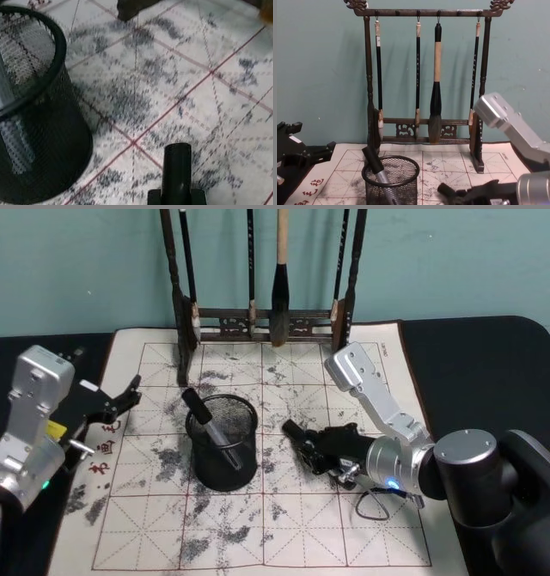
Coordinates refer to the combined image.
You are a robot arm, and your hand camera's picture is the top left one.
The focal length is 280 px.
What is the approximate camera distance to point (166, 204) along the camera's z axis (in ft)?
0.52

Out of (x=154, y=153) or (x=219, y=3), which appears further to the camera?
(x=219, y=3)

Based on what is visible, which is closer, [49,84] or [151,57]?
[49,84]

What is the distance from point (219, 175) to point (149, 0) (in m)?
0.21

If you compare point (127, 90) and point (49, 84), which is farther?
point (127, 90)

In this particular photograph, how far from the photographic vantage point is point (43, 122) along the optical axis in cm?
14.8

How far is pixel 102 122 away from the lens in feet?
0.76

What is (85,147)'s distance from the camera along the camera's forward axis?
206 millimetres

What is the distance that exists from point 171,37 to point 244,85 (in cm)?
9.1

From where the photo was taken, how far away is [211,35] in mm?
289

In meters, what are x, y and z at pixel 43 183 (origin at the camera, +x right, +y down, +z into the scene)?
(-0.058, 0.051, 0.182)

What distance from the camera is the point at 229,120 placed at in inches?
8.84

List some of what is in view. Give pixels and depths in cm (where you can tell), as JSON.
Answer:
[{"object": "water-based marker", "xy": [178, 169]}, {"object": "pen holder", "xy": [42, 147], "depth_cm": 15.9}]

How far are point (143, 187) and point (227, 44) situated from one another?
0.17 m

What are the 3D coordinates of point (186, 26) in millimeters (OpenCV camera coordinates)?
(53, -81, 301)

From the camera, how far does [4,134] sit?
5.40 inches

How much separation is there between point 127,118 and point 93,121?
0.03 m

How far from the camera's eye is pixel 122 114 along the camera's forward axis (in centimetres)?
23.5
